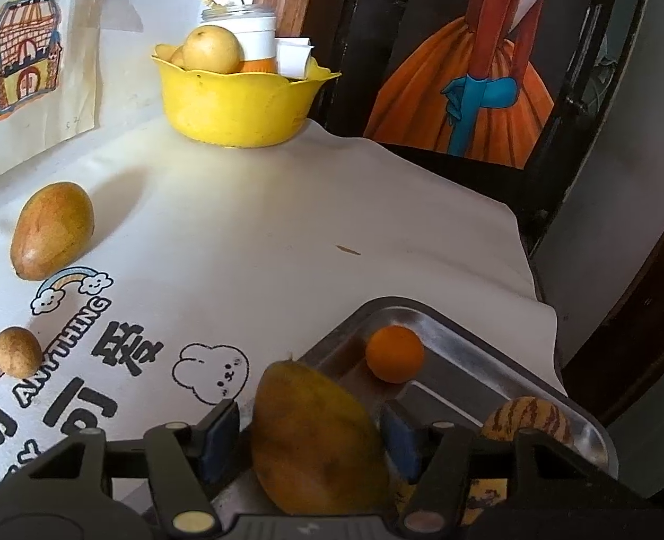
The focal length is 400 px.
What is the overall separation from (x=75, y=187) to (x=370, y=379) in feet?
0.75

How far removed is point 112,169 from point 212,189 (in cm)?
11.0

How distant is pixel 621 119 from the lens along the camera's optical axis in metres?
1.08

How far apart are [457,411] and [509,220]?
343 millimetres

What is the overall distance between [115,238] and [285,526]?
267 millimetres

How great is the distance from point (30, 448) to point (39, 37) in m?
0.32

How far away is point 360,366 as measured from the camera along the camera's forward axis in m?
0.23

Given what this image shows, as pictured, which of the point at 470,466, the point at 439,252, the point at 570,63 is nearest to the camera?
the point at 470,466

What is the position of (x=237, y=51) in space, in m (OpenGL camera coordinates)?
(-0.085, 0.211, -0.327)

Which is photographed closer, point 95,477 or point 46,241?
point 95,477

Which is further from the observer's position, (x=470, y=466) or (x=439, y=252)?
(x=439, y=252)

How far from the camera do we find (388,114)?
810 mm

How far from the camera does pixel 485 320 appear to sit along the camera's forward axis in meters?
0.29

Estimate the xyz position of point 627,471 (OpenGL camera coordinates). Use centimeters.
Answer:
(66.7, -41.6, -60.0)

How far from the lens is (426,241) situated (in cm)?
36.8

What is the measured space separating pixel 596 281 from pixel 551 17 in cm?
79.1

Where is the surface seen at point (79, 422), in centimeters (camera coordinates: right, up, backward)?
(-12.1, -7.1, -15.0)

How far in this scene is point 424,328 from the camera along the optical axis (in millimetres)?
258

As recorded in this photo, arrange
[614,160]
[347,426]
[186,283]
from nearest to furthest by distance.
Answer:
1. [347,426]
2. [186,283]
3. [614,160]

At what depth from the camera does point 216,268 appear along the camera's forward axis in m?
0.26

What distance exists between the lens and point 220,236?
292 mm

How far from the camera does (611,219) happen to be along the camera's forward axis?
1047 mm

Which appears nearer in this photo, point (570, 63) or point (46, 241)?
point (46, 241)
